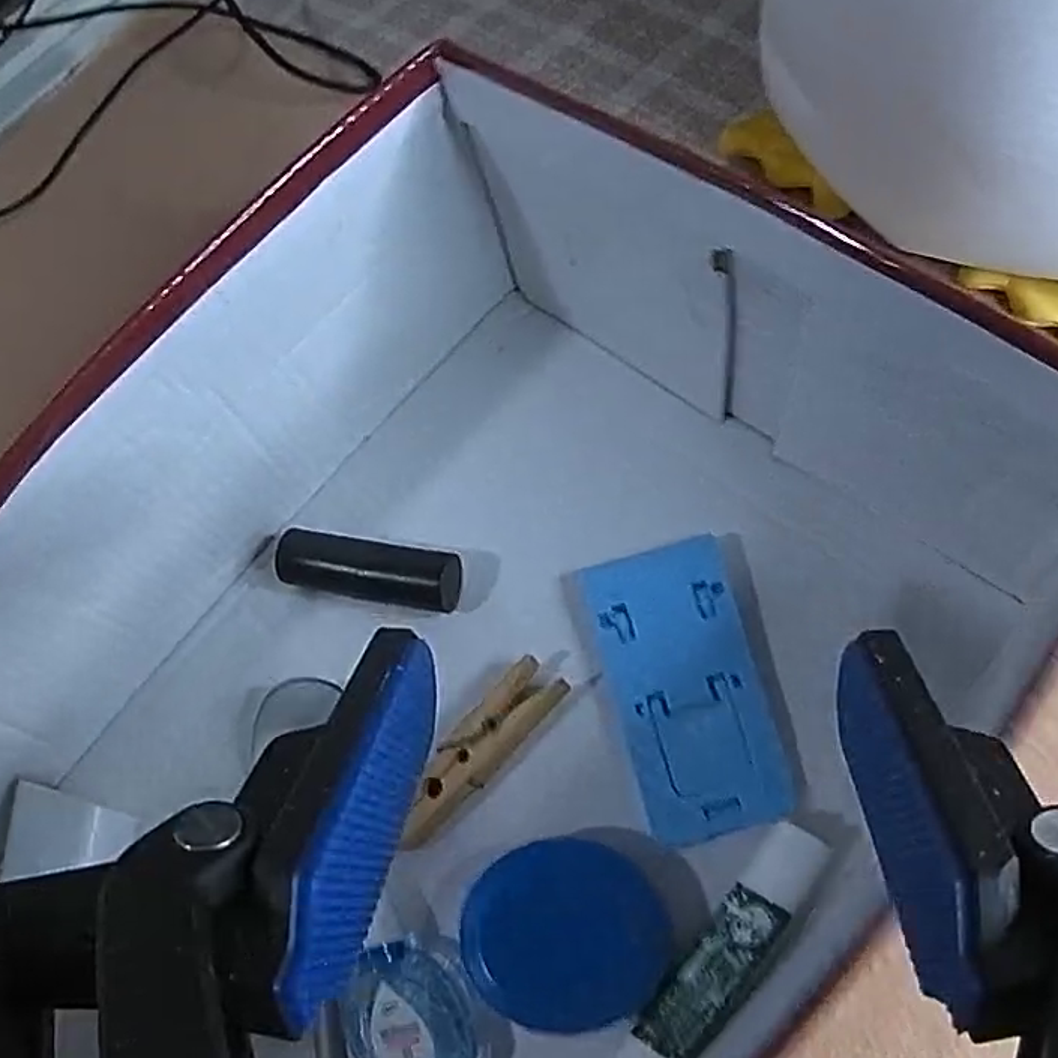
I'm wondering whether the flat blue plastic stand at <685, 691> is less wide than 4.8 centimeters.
yes
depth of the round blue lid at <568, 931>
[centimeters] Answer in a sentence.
Relative to the camera, the round blue lid at <568, 931> sits at a depth of 19.0 centimeters.
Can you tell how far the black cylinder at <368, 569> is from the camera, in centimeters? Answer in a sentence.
The distance between the lens and the black cylinder at <368, 569> is 24.0 centimeters.
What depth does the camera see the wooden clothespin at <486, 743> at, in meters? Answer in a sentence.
The depth of the wooden clothespin at <486, 743> is 0.217 meters.
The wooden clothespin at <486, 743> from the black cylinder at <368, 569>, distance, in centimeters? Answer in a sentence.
The actual distance between the wooden clothespin at <486, 743> and the black cylinder at <368, 569> is close to 5.8 centimeters.
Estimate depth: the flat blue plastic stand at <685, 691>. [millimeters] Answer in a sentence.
In camera coordinates, the flat blue plastic stand at <685, 691> has a depth of 223 millimeters.
